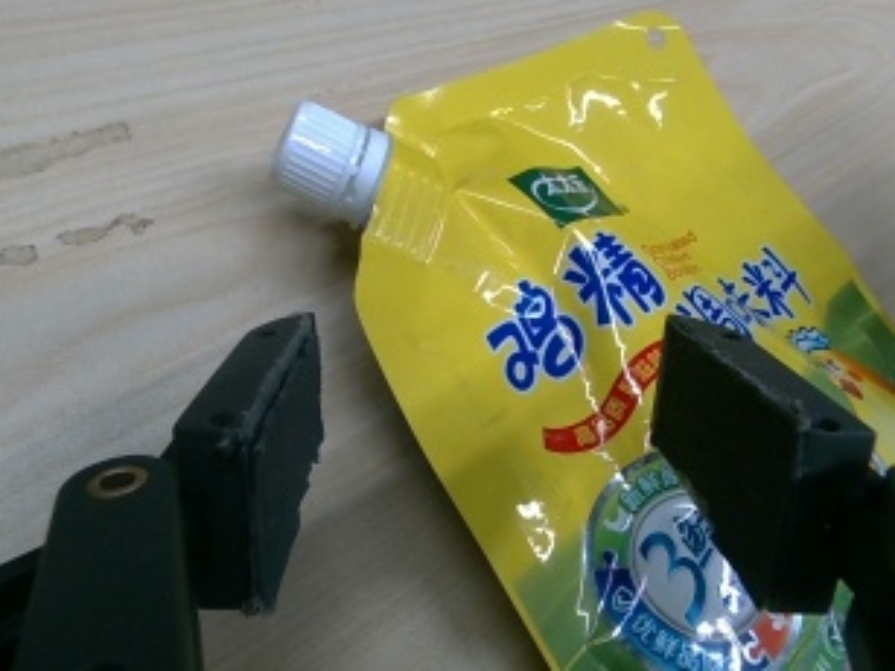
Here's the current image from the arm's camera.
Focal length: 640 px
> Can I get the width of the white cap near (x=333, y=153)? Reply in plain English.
To grasp the white cap near (x=333, y=153), the gripper must open about 2.2 cm.
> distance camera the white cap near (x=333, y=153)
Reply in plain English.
Along the camera's viewing axis, the white cap near (x=333, y=153) is 13.2 cm out.
